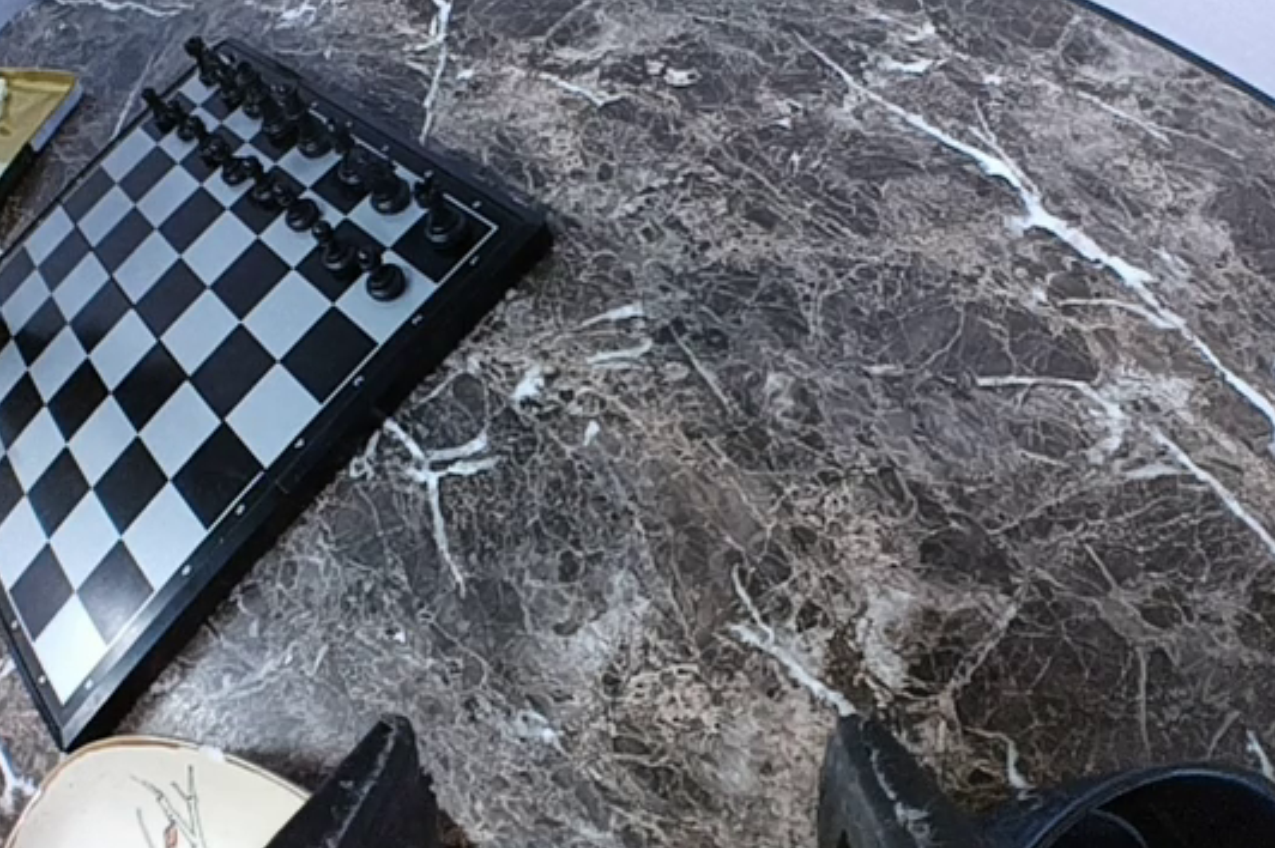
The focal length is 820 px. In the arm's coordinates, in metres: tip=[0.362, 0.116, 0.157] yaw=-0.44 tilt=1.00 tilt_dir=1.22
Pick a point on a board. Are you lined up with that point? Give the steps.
Board: pixel (173, 370)
Spot straight below the gripper: (704, 778)
Offset right in the picture ≈ -0.212 m
Offset up in the picture ≈ 0.149 m
Picture right, in the arm's axes = (cos(yaw), sin(yaw)) = (cos(-0.44), sin(-0.44)) = (0.905, -0.426)
Picture up, in the arm's axes = (-sin(yaw), cos(yaw)) = (0.426, 0.905)
Move = offset right * picture right + offset up * picture up = -0.212 * (0.905, -0.426) + 0.149 * (0.426, 0.905) = (-0.128, 0.225) m
New position = tip + move = (0.362, 0.116) + (-0.128, 0.225) = (0.234, 0.341) m
Length of the move = sqrt((-0.128)^2 + 0.225^2) = 0.259 m
Lined up (within 0.02 m)? 0.259 >= 0.02, so no
